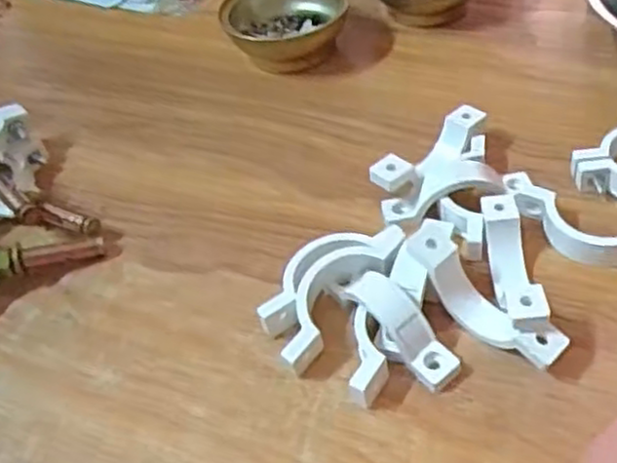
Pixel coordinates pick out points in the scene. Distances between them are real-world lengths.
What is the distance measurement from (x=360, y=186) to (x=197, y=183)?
10.5 centimetres

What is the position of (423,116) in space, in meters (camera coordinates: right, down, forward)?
(0.082, -0.081, 0.490)

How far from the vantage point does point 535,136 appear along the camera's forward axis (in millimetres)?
450

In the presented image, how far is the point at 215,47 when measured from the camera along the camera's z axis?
0.583 meters

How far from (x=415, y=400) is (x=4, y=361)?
217 millimetres

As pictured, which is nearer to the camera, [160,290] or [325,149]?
[160,290]

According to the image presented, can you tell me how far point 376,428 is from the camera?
33.1 cm

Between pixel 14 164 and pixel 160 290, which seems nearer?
pixel 160 290

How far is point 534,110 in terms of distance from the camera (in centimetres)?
47.1

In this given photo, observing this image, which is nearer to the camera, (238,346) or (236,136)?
(238,346)

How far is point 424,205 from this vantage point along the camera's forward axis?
1.335ft

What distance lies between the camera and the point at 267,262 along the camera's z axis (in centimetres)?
41.9

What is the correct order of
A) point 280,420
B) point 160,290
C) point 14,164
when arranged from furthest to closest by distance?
point 14,164, point 160,290, point 280,420

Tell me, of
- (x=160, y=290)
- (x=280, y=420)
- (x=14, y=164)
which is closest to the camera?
(x=280, y=420)

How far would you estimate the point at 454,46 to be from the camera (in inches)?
21.23

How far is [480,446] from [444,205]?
0.452 feet

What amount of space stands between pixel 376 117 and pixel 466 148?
0.087 m

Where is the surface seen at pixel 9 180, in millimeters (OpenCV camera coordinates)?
(-179, -32, 457)

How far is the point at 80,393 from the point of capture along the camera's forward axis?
1.238 feet

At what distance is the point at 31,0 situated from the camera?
70.2 centimetres

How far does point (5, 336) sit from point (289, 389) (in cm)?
16.4

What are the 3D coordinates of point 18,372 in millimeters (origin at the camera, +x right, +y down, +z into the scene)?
(-146, 71, 391)

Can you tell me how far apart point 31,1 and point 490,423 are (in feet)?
1.960
